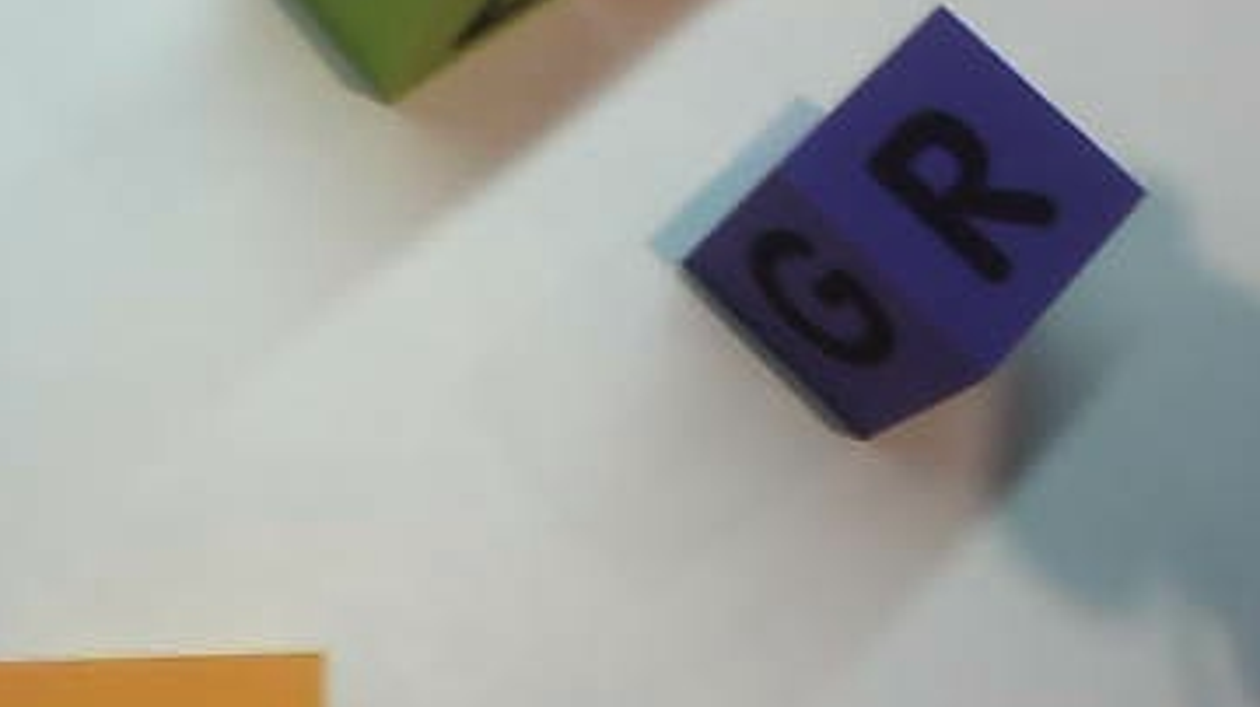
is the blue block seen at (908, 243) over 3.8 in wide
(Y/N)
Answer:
N.
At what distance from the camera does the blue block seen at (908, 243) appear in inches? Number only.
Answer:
10.7
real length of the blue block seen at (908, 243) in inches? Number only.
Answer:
2.8
